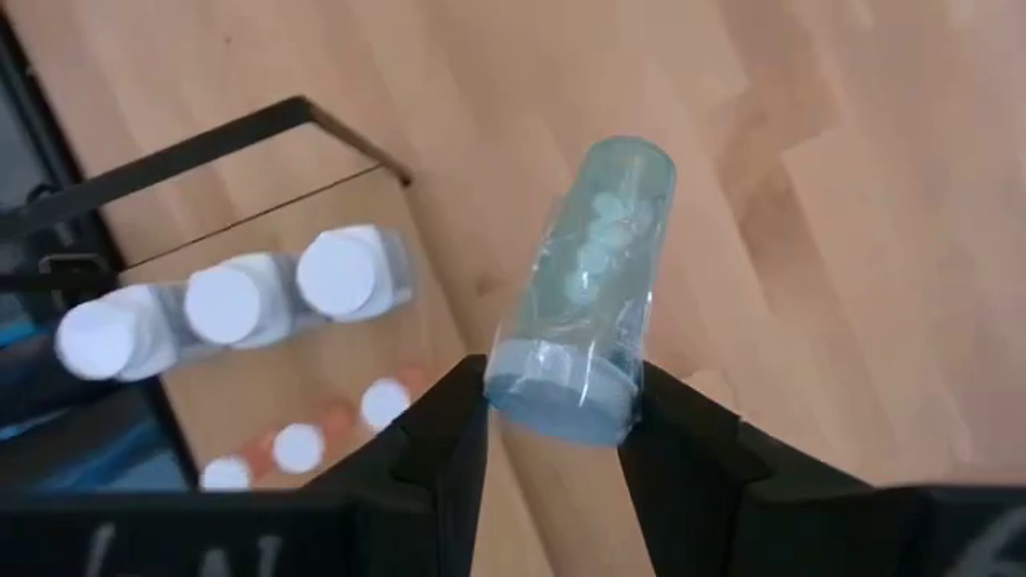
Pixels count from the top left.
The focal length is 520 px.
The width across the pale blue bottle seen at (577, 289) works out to 2.4 cm.
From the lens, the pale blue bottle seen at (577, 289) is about 9.5 cm away.
